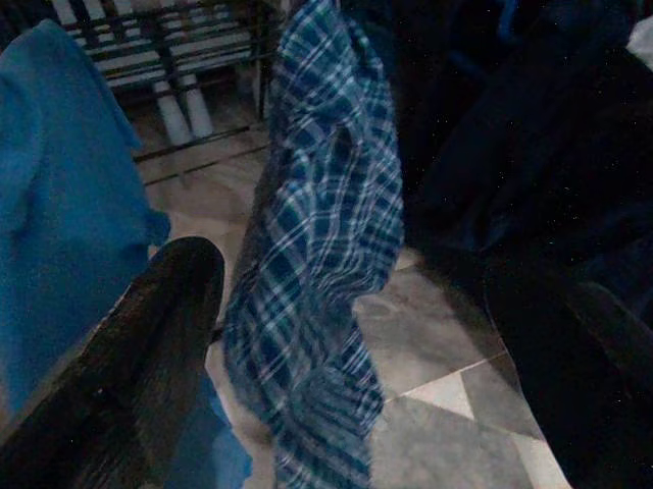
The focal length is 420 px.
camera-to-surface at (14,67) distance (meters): 0.216
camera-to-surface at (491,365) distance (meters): 0.901
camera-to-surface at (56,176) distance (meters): 0.231
